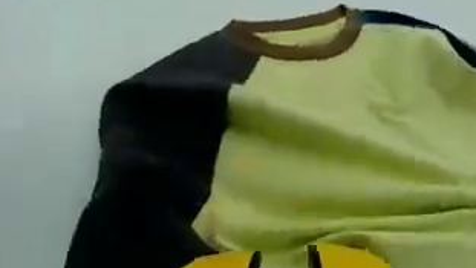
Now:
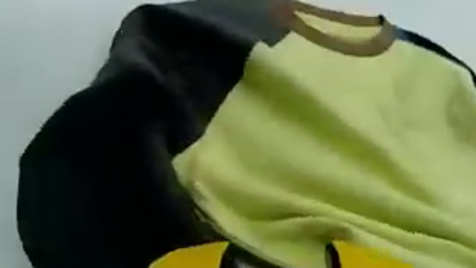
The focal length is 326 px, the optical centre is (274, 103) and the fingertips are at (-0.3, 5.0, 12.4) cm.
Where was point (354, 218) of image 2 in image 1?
[368, 221]
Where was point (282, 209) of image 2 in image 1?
[300, 235]
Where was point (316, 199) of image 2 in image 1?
[330, 217]
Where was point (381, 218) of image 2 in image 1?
[394, 212]
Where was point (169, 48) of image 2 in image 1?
[151, 125]
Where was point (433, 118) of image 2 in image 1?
[421, 94]
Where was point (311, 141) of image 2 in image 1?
[311, 162]
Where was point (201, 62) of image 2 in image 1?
[185, 125]
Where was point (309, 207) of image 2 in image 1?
[326, 226]
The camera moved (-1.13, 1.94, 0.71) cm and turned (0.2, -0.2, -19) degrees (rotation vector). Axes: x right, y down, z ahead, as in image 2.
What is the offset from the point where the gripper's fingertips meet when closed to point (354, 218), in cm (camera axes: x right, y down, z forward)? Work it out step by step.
Same point in image 1: (368, 221)
Lens distortion: too large to triangulate
Depth by eye ≈ 15.1 cm
Right of the camera ≈ 4.0 cm
Down from the camera ≈ 5.7 cm
From the fingertips = (right, down, depth) - fingertips = (4.0, 5.7, 15.1) - (-0.3, 5.0, 12.4) = (4.3, 0.7, 2.7) cm
Would closing now pinch that exact spot? no
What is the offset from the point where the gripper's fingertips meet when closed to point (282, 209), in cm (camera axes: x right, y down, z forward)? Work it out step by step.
Same point in image 1: (300, 235)
Lens distortion: too large to triangulate
Depth by eye ≈ 14.5 cm
Right of the camera ≈ 0.4 cm
Down from the camera ≈ 4.9 cm
From the fingertips = (right, down, depth) - fingertips = (0.4, 4.9, 14.5) - (-0.3, 5.0, 12.4) = (0.7, -0.1, 2.1) cm
Would closing now pinch that exact spot? no
